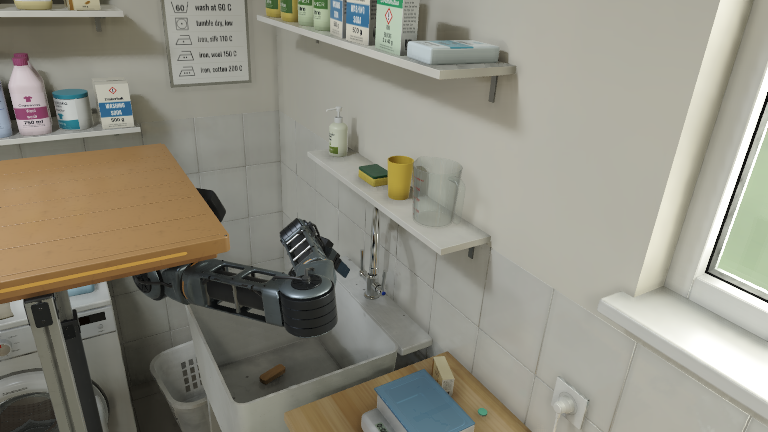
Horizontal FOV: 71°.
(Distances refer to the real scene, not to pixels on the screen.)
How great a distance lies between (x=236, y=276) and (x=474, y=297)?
2.066ft

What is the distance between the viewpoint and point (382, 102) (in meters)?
1.62

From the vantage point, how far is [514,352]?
4.274 feet

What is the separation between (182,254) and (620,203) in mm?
775

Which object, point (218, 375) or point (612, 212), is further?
point (218, 375)

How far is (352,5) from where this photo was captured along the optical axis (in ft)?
4.27

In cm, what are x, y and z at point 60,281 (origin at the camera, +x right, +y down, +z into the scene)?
(-49.7, 10.1, 83.0)

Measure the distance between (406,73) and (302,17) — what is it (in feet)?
1.22

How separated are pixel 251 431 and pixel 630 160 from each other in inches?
43.17

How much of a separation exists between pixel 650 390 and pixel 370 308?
2.975 ft

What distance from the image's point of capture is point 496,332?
1348 mm

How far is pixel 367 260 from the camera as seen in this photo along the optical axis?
1.90 meters

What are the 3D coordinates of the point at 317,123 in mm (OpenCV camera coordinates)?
(-253, -352, 2053)

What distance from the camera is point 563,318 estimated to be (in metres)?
1.15

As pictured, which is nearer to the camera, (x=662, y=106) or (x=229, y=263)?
(x=662, y=106)

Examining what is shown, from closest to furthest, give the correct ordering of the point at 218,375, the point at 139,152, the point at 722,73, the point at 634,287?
the point at 722,73
the point at 634,287
the point at 139,152
the point at 218,375

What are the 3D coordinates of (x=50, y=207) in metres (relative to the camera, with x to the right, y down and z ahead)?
(-0.626, -0.016, 1.014)

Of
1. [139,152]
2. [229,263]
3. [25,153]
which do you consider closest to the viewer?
[229,263]

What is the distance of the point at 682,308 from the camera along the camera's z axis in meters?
0.96

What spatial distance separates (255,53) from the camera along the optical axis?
223.3 centimetres

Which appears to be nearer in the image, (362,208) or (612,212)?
(612,212)

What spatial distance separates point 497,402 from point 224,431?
812 mm

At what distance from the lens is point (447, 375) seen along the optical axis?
1.38 metres
